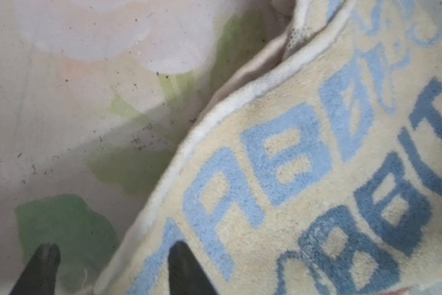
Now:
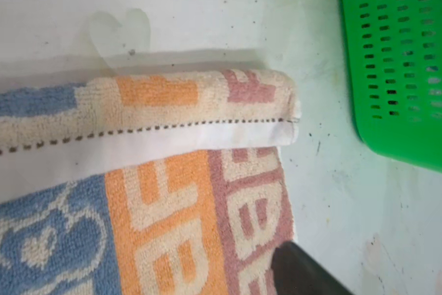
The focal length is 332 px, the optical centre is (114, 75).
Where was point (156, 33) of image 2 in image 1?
out of view
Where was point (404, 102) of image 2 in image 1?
out of view
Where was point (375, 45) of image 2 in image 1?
out of view
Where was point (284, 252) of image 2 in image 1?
on the gripper
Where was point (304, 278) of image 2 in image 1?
on the gripper
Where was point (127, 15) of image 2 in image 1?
out of view
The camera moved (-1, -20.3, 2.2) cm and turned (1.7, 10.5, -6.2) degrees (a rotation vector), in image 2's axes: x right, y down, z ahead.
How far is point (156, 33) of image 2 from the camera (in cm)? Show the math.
Same point in image 1: out of view, so can't triangulate
Estimated depth ≈ 16.0 cm
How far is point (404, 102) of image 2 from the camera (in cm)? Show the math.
Same point in image 1: out of view, so can't triangulate
Estimated depth ≈ 23.1 cm
